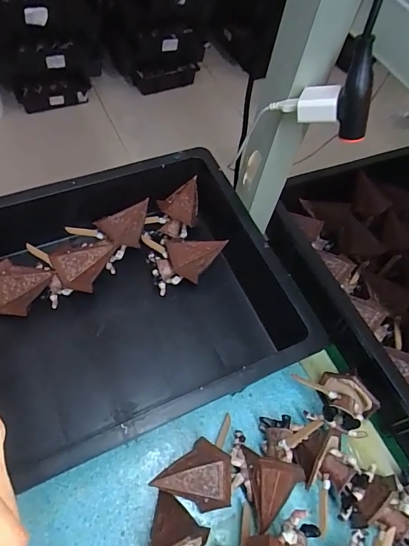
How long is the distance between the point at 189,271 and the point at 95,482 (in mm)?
253

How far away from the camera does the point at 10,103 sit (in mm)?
1606

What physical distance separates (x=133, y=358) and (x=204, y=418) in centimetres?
10.9

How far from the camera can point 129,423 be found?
1.150ft

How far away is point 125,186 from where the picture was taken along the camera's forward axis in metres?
0.503

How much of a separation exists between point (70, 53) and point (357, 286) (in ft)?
5.051

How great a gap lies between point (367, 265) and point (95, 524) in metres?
0.468

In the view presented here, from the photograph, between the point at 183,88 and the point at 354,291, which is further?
the point at 183,88

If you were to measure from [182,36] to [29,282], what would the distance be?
57.83 inches

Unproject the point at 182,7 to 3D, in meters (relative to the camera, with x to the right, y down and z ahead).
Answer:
(-0.081, -0.967, 1.415)

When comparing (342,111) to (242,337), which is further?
(242,337)

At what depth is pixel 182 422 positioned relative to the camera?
0.444 meters

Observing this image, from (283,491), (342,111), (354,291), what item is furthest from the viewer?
(354,291)

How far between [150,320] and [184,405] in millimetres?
145

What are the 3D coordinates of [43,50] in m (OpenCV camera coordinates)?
(-0.599, -0.827, 1.446)

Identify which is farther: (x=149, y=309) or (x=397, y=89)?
(x=397, y=89)

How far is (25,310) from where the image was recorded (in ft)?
1.514

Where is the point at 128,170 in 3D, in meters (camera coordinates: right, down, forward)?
(-0.098, -0.132, 0.501)

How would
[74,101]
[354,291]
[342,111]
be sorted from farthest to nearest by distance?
1. [74,101]
2. [354,291]
3. [342,111]

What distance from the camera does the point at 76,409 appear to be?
0.426 metres

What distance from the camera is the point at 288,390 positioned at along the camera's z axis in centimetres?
47.5

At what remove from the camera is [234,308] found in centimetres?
51.7

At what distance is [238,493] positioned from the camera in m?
0.414
